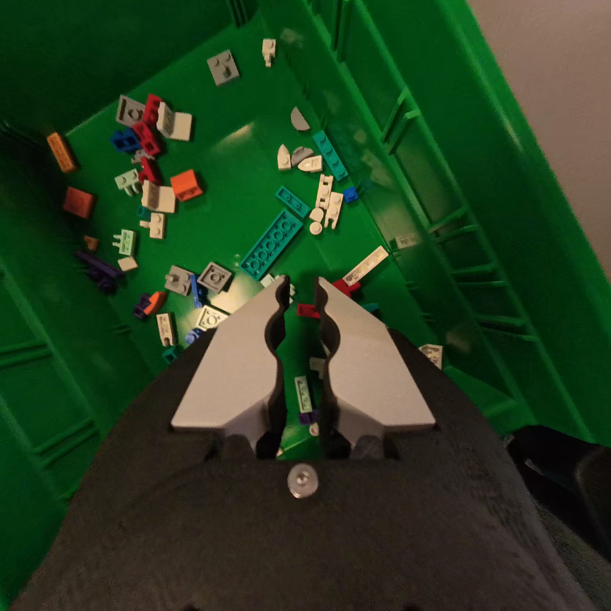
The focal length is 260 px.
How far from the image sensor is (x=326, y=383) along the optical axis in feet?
0.245

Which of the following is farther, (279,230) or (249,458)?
(279,230)

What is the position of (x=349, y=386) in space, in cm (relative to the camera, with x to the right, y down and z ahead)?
(1.3, 2.3, 7.4)

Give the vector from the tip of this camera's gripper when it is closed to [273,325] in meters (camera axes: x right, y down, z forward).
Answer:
(-0.012, 0.023, -0.053)

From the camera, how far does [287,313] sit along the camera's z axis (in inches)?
6.86

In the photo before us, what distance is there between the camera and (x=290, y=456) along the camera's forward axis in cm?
17.5

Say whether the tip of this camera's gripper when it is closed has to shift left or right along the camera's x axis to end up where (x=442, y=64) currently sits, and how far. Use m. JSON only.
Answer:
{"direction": "right", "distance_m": 0.040}

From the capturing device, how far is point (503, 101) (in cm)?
6.7

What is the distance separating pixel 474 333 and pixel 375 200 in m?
0.090

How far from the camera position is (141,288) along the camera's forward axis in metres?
0.177

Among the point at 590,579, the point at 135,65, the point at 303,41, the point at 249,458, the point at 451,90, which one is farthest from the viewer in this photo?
the point at 590,579

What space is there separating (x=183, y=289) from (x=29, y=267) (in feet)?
0.253

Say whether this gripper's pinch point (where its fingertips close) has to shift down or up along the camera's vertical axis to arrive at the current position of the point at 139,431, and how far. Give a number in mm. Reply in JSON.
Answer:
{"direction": "down", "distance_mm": 45}

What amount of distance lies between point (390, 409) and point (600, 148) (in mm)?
225

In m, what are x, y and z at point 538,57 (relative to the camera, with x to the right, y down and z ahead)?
(0.144, -0.153, 0.159)

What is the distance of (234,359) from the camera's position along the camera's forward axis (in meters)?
0.082

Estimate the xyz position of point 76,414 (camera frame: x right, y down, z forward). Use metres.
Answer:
(-0.115, 0.054, 0.128)

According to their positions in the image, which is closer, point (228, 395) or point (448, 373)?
point (228, 395)

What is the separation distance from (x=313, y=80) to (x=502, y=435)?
0.211 meters

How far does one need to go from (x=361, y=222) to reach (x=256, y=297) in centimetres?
9.4

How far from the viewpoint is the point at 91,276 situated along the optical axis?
17.2cm

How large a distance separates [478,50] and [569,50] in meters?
0.173

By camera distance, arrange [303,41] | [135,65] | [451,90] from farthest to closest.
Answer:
[135,65]
[303,41]
[451,90]

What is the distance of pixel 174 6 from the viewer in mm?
142

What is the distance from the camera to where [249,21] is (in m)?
0.162

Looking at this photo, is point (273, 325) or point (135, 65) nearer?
point (273, 325)

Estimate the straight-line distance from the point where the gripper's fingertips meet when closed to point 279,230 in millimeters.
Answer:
39
